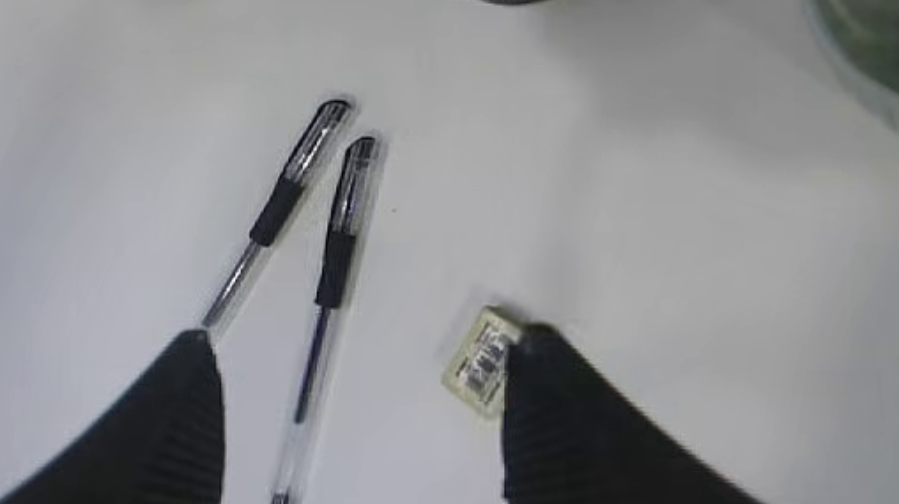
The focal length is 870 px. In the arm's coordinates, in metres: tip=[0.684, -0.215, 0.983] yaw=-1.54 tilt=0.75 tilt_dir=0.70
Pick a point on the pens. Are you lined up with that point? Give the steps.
Pens: at (328, 294)
Going straight down, the gripper lands at: (639, 314)
Offset right in the picture ≈ -0.116 m
Offset up in the picture ≈ 0.007 m
Picture right, in the arm's axes = (cos(yaw), sin(yaw)) = (cos(-1.54), sin(-1.54)) = (0.031, -1.000)
Picture up, in the arm's axes = (-sin(yaw), cos(yaw)) = (1.000, 0.031)
Move = offset right × picture right + offset up × picture up = -0.116 × (0.031, -1.000) + 0.007 × (1.000, 0.031) = (0.003, 0.116) m
Target = tip + move = (0.684, -0.215) + (0.003, 0.116) = (0.687, -0.099) m
Distance to move = √(0.003² + 0.116²) = 0.116 m
Lined up (within 0.02 m)? 0.116 ≥ 0.02, so no
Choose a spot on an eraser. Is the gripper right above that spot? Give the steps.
Eraser: at (482, 356)
Going straight down, the gripper lands at: (639, 314)
Offset right in the picture ≈ -0.052 m
Offset up in the picture ≈ -0.015 m
Picture right, in the arm's axes = (cos(yaw), sin(yaw)) = (cos(-1.54), sin(-1.54)) = (0.031, -1.000)
Picture up, in the arm's axes = (-sin(yaw), cos(yaw)) = (1.000, 0.031)
Move = offset right × picture right + offset up × picture up = -0.052 × (0.031, -1.000) + (-0.015) × (1.000, 0.031) = (-0.017, 0.052) m
Target = tip + move = (0.684, -0.215) + (-0.017, 0.052) = (0.667, -0.163) m
Distance to move = √((-0.017)² + 0.052²) = 0.055 m
Lined up (within 0.02 m)? 0.055 ≥ 0.02, so no
